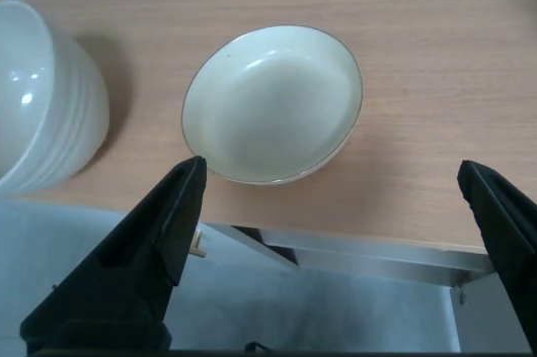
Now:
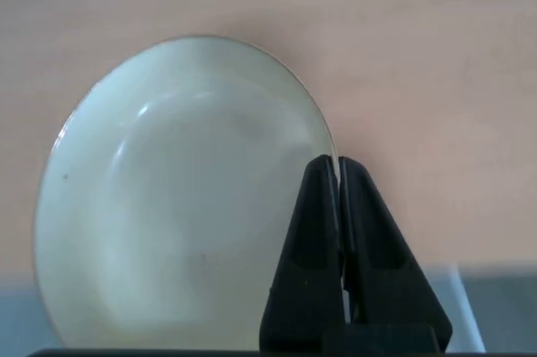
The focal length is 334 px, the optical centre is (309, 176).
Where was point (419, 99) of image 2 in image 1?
[424, 113]
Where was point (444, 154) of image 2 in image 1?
[434, 157]
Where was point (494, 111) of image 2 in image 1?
[481, 132]
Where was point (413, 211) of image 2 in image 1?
[402, 195]
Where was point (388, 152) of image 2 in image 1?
[391, 148]
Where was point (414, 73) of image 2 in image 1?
[424, 93]
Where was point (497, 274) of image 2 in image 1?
[458, 251]
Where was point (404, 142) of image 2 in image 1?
[405, 143]
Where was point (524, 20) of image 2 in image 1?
[519, 67]
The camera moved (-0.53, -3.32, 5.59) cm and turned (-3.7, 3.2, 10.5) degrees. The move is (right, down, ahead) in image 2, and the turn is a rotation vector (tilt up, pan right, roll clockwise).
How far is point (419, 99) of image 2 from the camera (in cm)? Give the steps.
Match in image 1: (424, 113)
Lens distortion: small
Without the rotation = (424, 113) rotated by (3.7, -3.2, -10.5) degrees = (390, 73)
Parallax in x = 390 - 419 = -29 px
Pixels from centre = 390 - 309 = 81 px
Depth = (focal length * move right - pixels from centre * move ahead) / parallax = (334 * (-0.53) - 81 * 5.59) / (-29) = (-177.02 - 452.79) / (-29) = -629.81 / (-29) = 21.7 cm
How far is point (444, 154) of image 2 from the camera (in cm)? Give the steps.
Match in image 1: (434, 157)
Lens distortion: small
Without the rotation = (434, 157) rotated by (3.7, -3.2, -10.5) degrees = (407, 115)
Parallax in y = 115 - 154 = -39 px
Pixels from centre = 115 - 176 = -61 px
Depth = (focal length * move down - pixels from centre * move ahead) / parallax = (334 * (-3.32) - (-61) * 5.59) / (-39) = (-1108.88 - (-340.99)) / (-39) = -767.89 / (-39) = 19.7 cm
